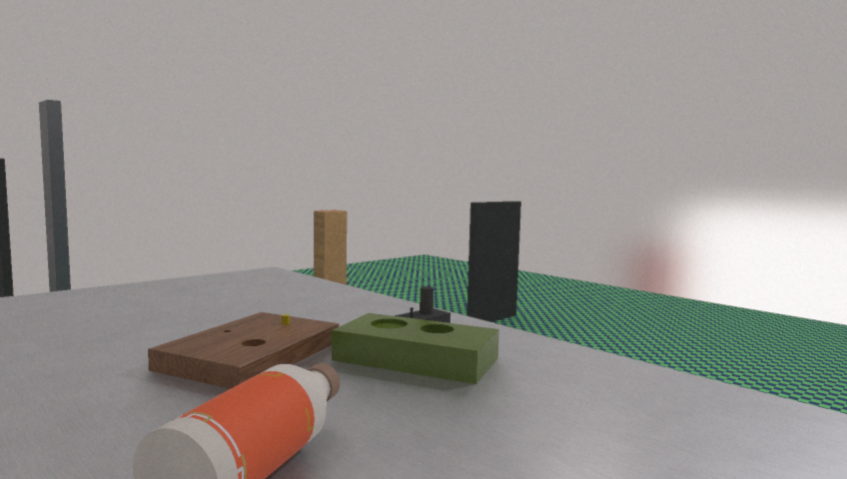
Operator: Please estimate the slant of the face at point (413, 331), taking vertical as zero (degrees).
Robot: 90°.
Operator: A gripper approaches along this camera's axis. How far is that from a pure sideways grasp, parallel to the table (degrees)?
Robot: 7°.
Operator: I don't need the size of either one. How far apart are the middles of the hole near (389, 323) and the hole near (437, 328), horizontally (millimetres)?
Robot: 56 millimetres.
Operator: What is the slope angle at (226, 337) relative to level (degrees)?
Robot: 1°.
